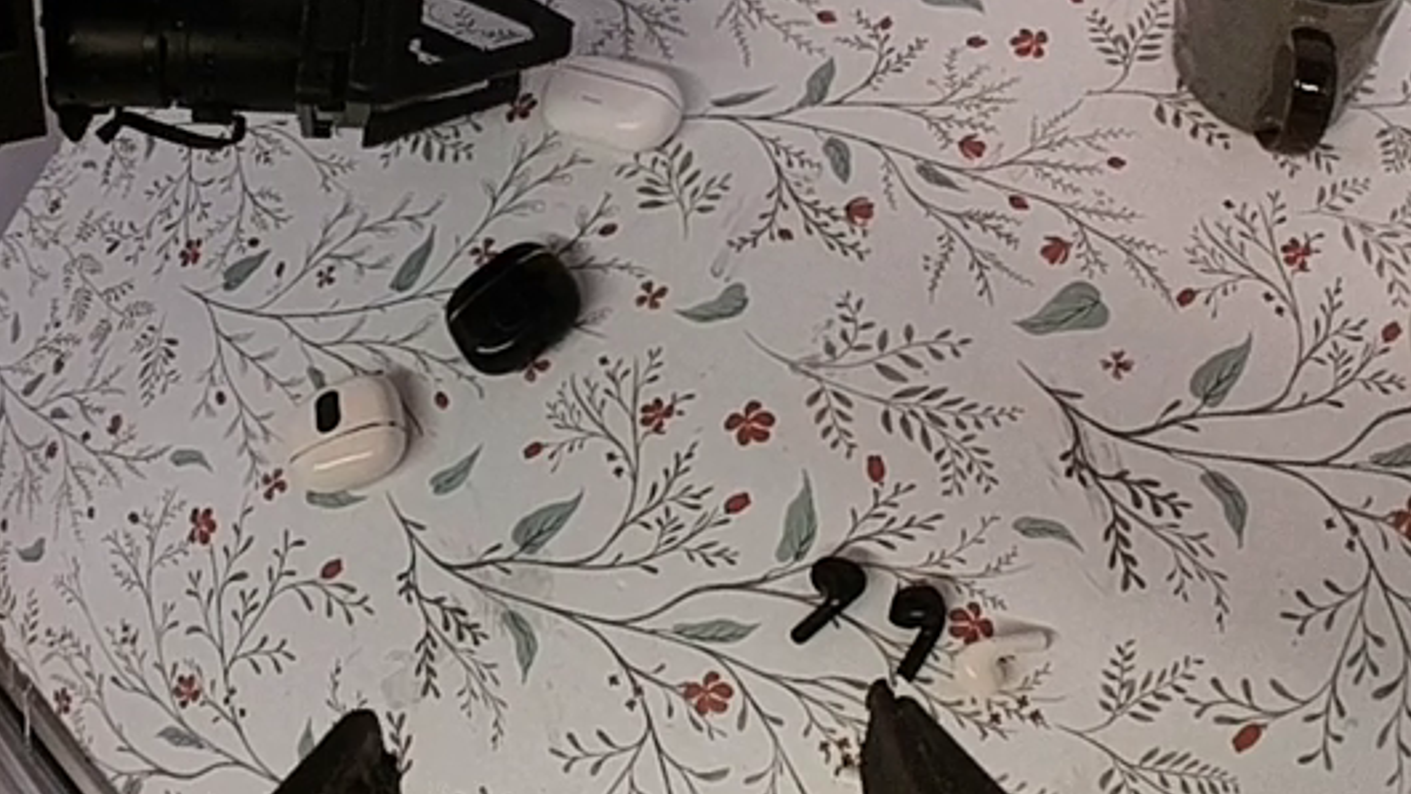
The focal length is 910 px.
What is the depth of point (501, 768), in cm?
28.8
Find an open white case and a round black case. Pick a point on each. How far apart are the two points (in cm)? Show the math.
Open white case: pixel (355, 432), depth ≈ 34.7 cm
Round black case: pixel (509, 305), depth ≈ 34.9 cm
Gap across the image ≈ 8.0 cm
Depth gap = 34.9 - 34.7 = 0.2 cm
Total distance = √(gap across the image² + depth gap²) = √(8.0² + 0.2²) = 8.0 cm
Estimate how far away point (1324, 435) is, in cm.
24.0
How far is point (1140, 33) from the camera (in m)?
0.333
